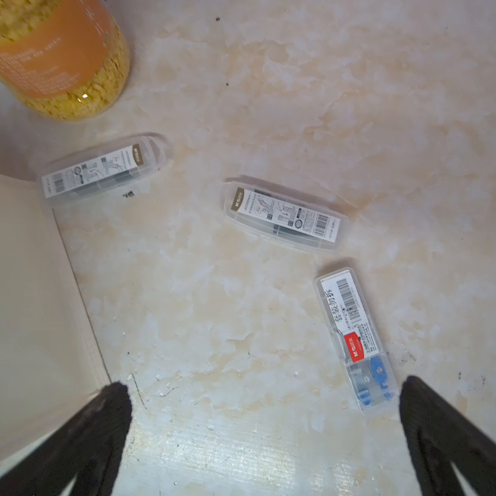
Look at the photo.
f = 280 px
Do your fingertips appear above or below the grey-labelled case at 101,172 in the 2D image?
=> below
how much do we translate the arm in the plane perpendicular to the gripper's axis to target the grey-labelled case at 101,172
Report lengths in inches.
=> left 7.3, up 0.5
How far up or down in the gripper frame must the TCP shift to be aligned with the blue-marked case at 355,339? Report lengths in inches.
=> down 4.4
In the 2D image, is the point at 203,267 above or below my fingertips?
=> above
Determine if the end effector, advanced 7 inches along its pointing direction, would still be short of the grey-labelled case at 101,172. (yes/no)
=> yes
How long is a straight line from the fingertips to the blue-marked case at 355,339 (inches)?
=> 7.8
